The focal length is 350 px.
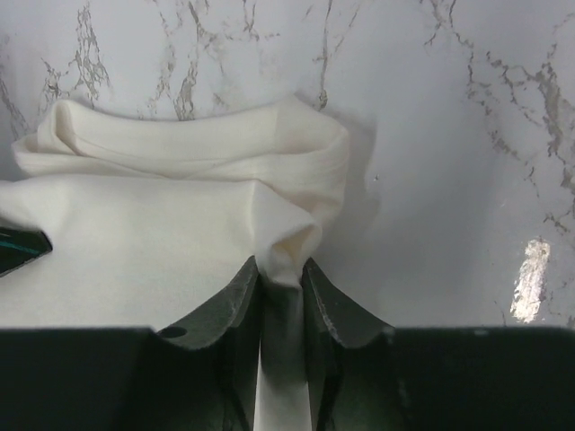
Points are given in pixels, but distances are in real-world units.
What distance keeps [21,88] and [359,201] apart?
0.817 ft

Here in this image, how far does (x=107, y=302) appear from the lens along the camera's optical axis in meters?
0.20

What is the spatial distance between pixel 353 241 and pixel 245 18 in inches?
4.20

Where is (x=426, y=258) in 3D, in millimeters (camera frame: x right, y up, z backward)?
(52, -16, -130)

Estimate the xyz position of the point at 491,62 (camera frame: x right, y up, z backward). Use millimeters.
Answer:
(67, 50, -112)

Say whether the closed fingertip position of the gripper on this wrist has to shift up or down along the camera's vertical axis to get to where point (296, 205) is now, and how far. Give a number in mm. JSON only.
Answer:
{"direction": "up", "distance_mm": 25}

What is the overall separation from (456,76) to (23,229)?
0.24 m

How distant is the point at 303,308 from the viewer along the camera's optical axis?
5.01 inches

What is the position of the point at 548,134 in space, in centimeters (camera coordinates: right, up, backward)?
(8.2, 2.6, -10.8)

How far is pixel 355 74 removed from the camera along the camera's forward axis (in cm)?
13.3

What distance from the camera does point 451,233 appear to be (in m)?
0.12

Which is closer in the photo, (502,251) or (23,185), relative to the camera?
(502,251)

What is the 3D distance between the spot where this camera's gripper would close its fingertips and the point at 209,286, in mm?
43

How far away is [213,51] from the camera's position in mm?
162

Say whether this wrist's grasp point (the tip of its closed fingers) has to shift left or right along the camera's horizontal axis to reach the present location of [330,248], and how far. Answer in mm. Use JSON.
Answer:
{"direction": "right", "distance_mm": 20}

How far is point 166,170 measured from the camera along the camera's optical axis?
17.7 centimetres

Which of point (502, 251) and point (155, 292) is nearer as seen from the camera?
point (502, 251)

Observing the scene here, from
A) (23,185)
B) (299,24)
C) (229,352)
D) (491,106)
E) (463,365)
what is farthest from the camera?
(23,185)

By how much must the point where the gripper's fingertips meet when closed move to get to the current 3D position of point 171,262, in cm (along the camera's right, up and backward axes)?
(-5.5, -0.2, -2.6)

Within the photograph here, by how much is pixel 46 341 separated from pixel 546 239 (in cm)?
13.3

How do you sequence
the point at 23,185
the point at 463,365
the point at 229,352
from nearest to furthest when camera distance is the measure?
the point at 463,365 < the point at 229,352 < the point at 23,185

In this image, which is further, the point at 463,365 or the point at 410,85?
the point at 410,85

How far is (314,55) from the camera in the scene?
140 mm

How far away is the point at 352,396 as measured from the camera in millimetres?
55

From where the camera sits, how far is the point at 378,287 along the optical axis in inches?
5.51

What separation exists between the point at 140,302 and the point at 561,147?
0.643 feet
